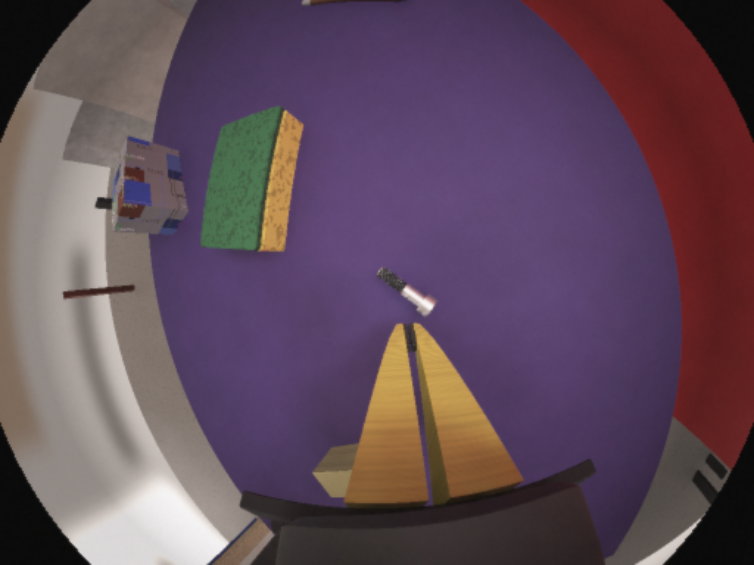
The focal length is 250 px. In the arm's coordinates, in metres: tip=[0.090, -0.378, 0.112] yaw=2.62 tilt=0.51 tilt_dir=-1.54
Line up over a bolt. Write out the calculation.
Bolt: pixel (408, 292)
Going straight down, the gripper lands at: (415, 316)
Error right in the image ≈ -0.002 m
Error up in the image ≈ 0.016 m
Image right, in the arm's axes = (cos(yaw), sin(yaw)) = (cos(2.62), sin(2.62)) = (-0.867, 0.498)
Image up, in the arm's axes = (-sin(yaw), cos(yaw)) = (-0.498, -0.867)
Move = error right × image right + error up × image up = -0.002 × (-0.867, 0.498) + 0.016 × (-0.498, -0.867) = (-0.006, -0.015) m
Target = tip + move = (0.090, -0.378) + (-0.006, -0.015) = (0.084, -0.393) m
Length of the move = √((-0.006)² + (-0.015)²) = 0.016 m
Lined up before the move (within 0.02 m)? 0.016 < 0.02, so yes
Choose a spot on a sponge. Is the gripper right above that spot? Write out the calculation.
Sponge: pixel (252, 183)
Going straight down, the gripper lands at: (415, 316)
Error right in the image ≈ -0.097 m
Error up in the image ≈ 0.089 m
Image right, in the arm's axes = (cos(yaw), sin(yaw)) = (cos(2.62), sin(2.62)) = (-0.867, 0.498)
Image up, in the arm's axes = (-sin(yaw), cos(yaw)) = (-0.498, -0.867)
Move = error right × image right + error up × image up = -0.097 × (-0.867, 0.498) + 0.089 × (-0.498, -0.867) = (0.040, -0.125) m
Target = tip + move = (0.090, -0.378) + (0.040, -0.125) = (0.130, -0.503) m
Length of the move = √(0.040² + (-0.125)²) = 0.131 m
Lined up (within 0.02 m)? 0.131 ≥ 0.02, so no
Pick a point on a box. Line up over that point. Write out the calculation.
Box: pixel (148, 189)
Going straight down, the gripper lands at: (415, 316)
Error right in the image ≈ -0.250 m
Error up in the image ≈ 0.122 m
Image right, in the arm's axes = (cos(yaw), sin(yaw)) = (cos(2.62), sin(2.62)) = (-0.867, 0.498)
Image up, in the arm's axes = (-sin(yaw), cos(yaw)) = (-0.498, -0.867)
Move = error right × image right + error up × image up = -0.250 × (-0.867, 0.498) + 0.122 × (-0.498, -0.867) = (0.156, -0.230) m
Target = tip + move = (0.090, -0.378) + (0.156, -0.230) = (0.246, -0.608) m
Length of the move = √(0.156² + (-0.230)²) = 0.278 m
Lined up before the move (within 0.02 m)? 0.278 ≥ 0.02, so no
